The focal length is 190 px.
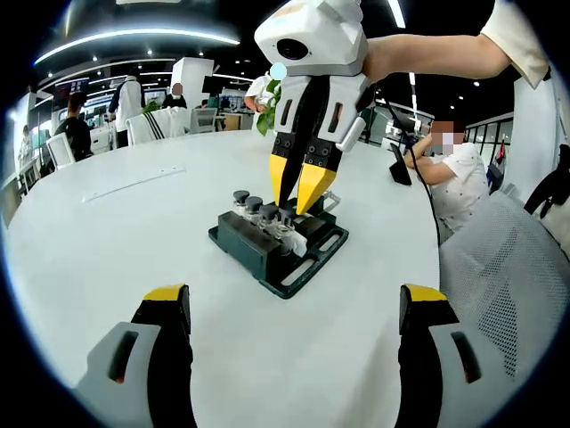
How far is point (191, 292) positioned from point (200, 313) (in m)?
0.026

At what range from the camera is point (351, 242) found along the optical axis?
0.876 feet

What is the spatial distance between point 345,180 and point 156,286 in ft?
1.641

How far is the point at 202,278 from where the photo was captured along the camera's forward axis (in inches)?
6.73

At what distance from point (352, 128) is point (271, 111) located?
58.8 cm

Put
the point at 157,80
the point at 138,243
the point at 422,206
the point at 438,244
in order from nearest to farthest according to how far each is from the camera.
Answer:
the point at 138,243
the point at 438,244
the point at 422,206
the point at 157,80

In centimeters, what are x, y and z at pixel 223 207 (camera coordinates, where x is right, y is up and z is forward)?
(-11.2, 0.2, 30.2)

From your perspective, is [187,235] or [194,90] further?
[194,90]

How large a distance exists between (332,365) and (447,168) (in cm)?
84.3

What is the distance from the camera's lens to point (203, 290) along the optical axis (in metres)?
0.159

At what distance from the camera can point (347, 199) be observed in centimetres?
40.5

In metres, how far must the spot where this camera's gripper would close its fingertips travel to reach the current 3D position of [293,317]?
0.053

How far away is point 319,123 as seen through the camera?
0.146 meters

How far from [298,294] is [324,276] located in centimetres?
4.1

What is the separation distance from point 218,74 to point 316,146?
6318 mm

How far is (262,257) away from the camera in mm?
168

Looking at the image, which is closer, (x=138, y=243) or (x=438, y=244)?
(x=138, y=243)

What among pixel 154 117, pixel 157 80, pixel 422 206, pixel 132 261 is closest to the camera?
pixel 132 261

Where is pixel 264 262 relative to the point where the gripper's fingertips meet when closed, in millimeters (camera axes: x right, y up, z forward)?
(-28, 9, 52)

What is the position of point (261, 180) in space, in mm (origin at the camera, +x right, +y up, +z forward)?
(-69, 63, 426)

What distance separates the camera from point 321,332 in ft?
0.458

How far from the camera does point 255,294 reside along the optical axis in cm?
16.8

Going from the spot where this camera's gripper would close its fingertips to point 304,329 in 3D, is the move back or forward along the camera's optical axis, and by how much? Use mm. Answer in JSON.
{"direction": "forward", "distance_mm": 25}

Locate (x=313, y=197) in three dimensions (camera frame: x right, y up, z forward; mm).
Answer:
(19, 9, 159)

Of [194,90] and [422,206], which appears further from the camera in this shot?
[194,90]

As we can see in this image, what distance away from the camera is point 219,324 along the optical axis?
0.131 m

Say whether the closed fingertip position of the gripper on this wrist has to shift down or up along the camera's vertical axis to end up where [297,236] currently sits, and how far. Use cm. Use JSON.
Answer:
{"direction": "up", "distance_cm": 3.1}
